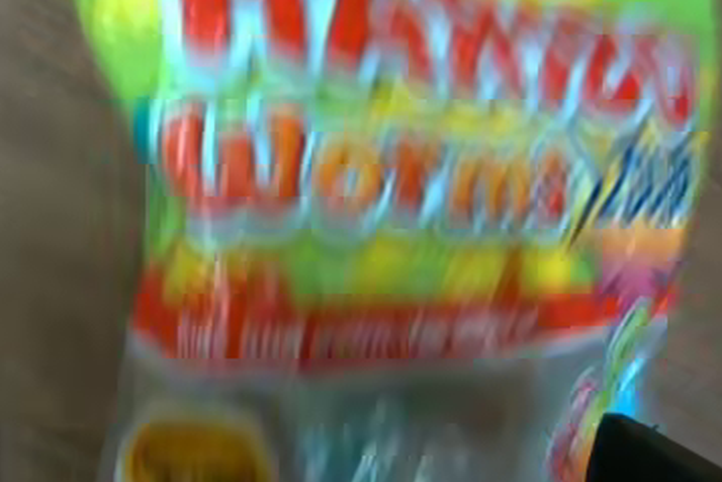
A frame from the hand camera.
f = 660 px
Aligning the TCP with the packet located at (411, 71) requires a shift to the right.
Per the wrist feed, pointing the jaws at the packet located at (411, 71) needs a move up.
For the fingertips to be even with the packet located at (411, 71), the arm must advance 2.0 cm.
